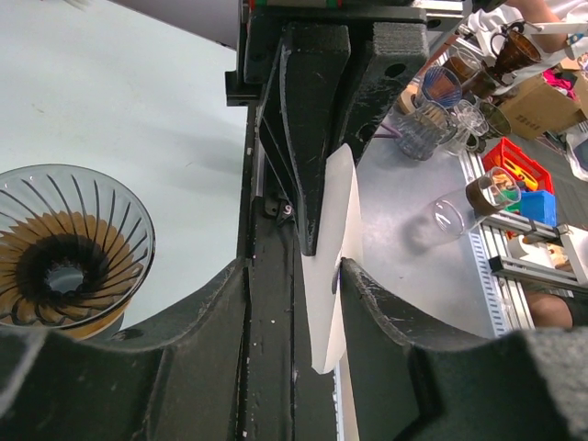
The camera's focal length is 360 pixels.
| depth to point (503, 296) | 701 mm |
| depth reading for point (168, 212) | 469 mm |
| point (543, 183) compared to point (575, 304), nearer | point (575, 304) |
